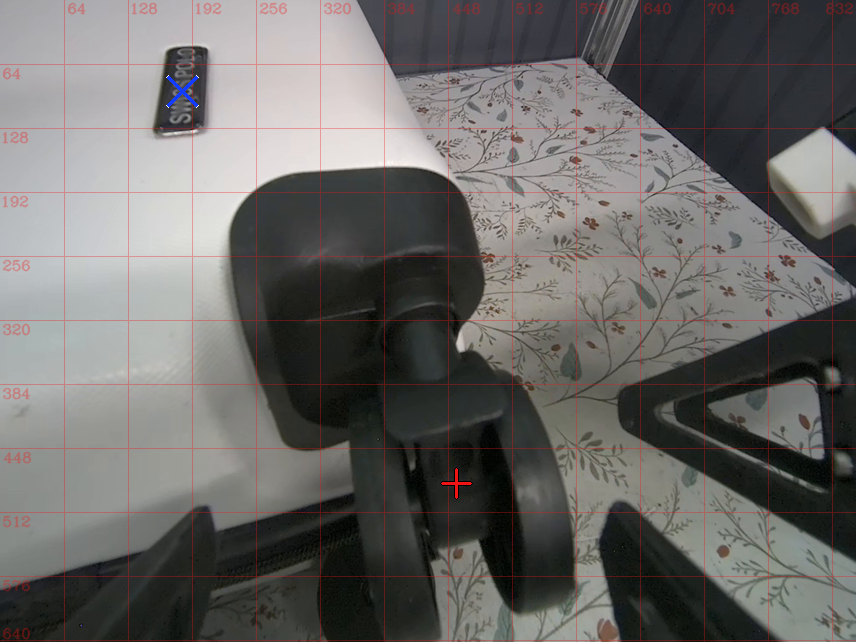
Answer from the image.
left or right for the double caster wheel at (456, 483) Right.
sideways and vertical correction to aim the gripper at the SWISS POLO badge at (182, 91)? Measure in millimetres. Left by 72 mm, up by 80 mm.
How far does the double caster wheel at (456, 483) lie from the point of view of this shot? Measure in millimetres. About 103 mm.
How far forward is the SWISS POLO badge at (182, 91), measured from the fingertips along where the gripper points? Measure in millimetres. About 90 mm.
